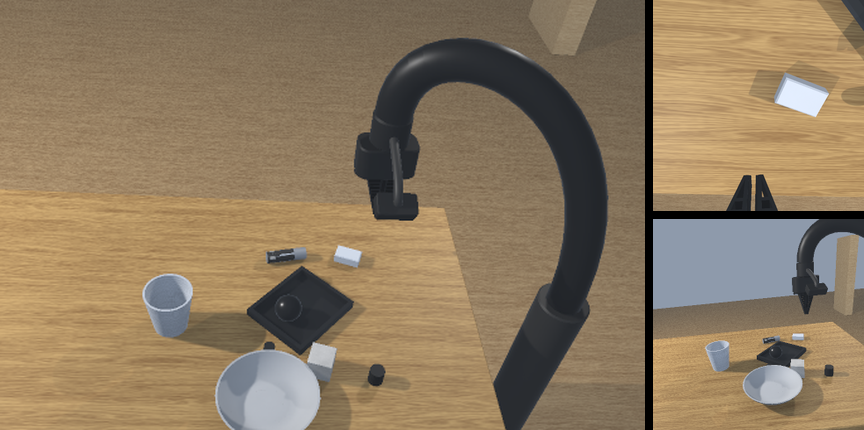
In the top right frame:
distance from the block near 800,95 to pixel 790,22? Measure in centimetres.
Around 6.5 centimetres, point to point.
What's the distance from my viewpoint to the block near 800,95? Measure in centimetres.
Looks like 19.7 centimetres.
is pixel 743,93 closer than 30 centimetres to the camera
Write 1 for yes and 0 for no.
1
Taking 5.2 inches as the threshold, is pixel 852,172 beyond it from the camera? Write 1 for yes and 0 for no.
1
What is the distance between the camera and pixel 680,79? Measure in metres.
Estimated at 0.212 metres.
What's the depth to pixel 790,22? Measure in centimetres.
Depth: 18.5 centimetres.
